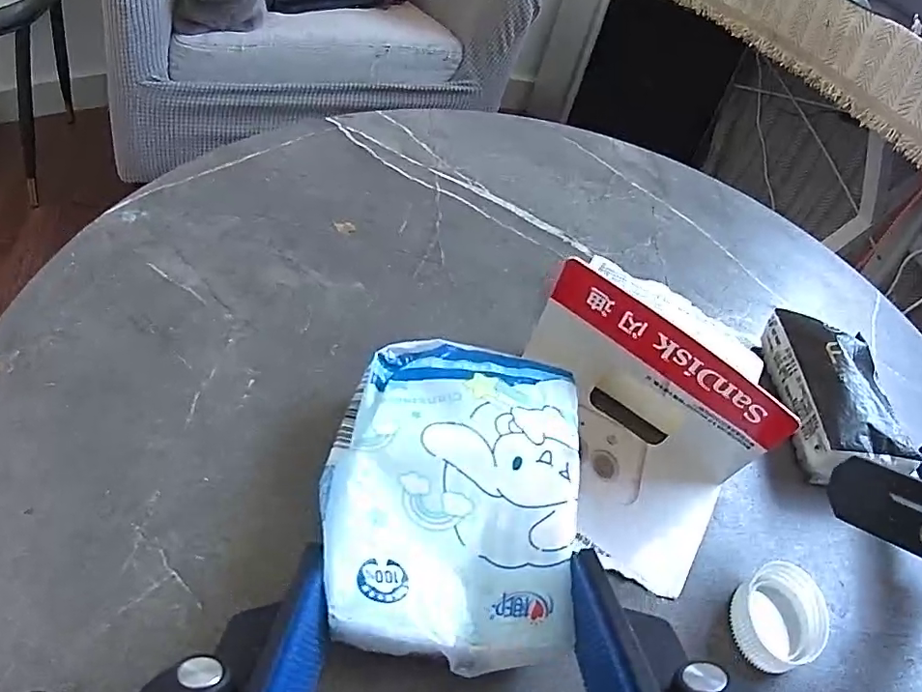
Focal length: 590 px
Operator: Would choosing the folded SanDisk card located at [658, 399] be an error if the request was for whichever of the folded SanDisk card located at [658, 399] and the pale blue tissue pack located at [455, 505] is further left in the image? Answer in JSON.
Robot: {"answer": "yes"}
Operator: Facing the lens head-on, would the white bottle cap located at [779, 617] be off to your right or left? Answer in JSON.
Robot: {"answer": "left"}
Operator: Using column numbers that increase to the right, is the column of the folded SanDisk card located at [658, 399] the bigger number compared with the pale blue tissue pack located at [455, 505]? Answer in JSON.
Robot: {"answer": "yes"}
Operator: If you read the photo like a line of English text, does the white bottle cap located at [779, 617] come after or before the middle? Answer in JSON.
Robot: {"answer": "after"}
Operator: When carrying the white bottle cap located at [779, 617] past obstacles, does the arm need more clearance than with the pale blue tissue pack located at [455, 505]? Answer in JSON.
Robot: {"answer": "no"}
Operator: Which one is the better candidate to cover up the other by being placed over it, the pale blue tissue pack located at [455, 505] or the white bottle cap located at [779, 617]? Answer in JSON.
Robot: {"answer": "the pale blue tissue pack"}
